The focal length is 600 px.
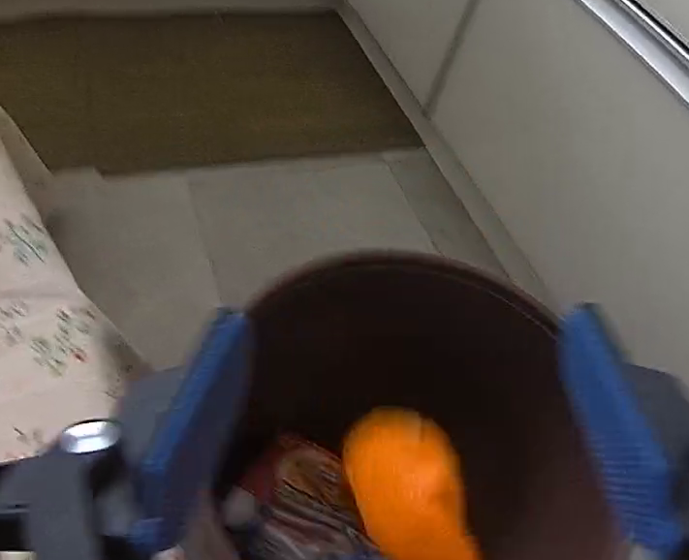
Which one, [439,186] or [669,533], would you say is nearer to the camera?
[669,533]

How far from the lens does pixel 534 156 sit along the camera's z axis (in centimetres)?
63.5

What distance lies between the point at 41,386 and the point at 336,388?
23.0 centimetres

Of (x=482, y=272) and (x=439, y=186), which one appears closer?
(x=482, y=272)

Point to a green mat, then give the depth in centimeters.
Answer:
[128,90], 82.4 centimeters

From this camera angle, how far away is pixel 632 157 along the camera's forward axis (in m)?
0.511

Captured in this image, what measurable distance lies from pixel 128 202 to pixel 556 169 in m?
0.514

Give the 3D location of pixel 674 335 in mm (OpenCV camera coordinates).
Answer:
(308, 64, 504)

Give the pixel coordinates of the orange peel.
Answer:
[414,492]

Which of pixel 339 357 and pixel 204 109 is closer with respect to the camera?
pixel 339 357

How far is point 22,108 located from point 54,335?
0.586 metres

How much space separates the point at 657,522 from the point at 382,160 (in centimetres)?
82.9

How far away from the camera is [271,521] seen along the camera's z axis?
0.446m

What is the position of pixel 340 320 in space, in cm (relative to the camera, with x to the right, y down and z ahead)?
(-0.3, 2.7, 39.4)

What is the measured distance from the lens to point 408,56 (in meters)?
0.827

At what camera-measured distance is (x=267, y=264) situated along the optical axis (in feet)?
2.351

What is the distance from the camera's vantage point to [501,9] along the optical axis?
629 millimetres

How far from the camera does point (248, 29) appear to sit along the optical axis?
0.985 metres

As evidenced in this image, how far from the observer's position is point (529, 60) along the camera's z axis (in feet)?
1.996
